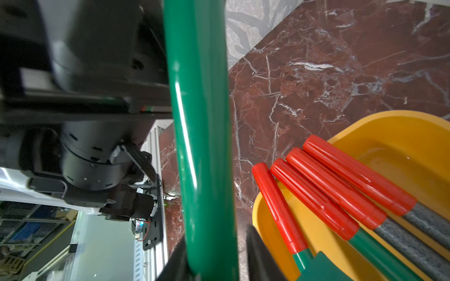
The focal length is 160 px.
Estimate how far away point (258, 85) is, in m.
0.441
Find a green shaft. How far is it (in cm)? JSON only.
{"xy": [199, 121], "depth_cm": 5.3}
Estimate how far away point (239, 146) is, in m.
0.396
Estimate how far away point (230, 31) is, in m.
0.515
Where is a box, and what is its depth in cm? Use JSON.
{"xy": [389, 126], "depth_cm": 20.5}
